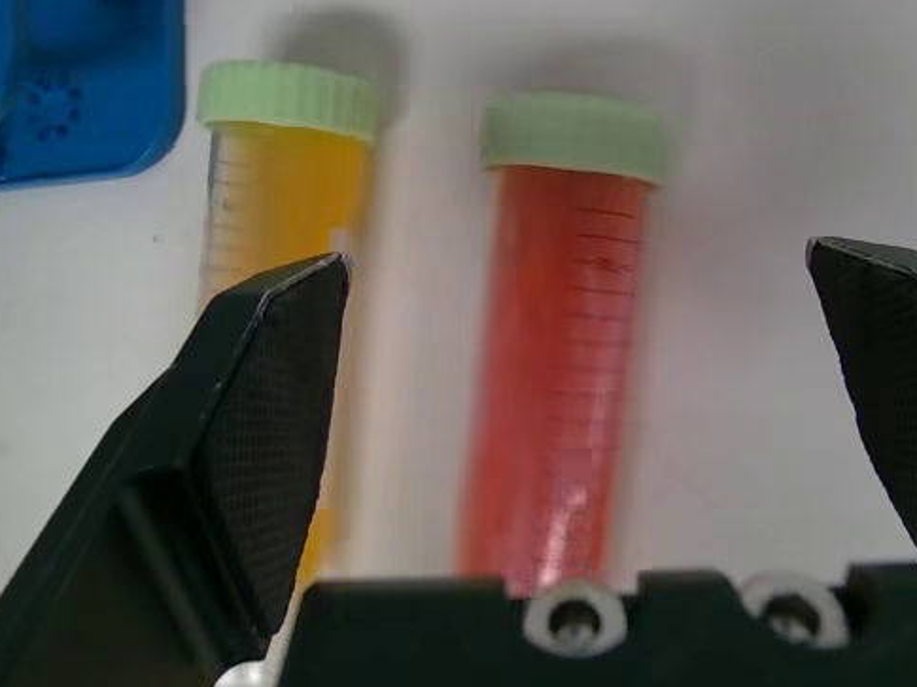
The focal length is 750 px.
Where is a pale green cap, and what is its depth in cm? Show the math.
Position in the image: (558, 131)
Edge pixels: (485, 126), (663, 144)
Size in pixels = √((663 - 485)² + (144 - 126)²) = 179 px
Real size ≈ 3.2 cm
Distance = focal length · real size / size in pixels = 750 · 3.2 / 179 = 13.4 cm
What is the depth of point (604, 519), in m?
0.135
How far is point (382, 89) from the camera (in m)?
0.163
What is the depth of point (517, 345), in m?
0.134
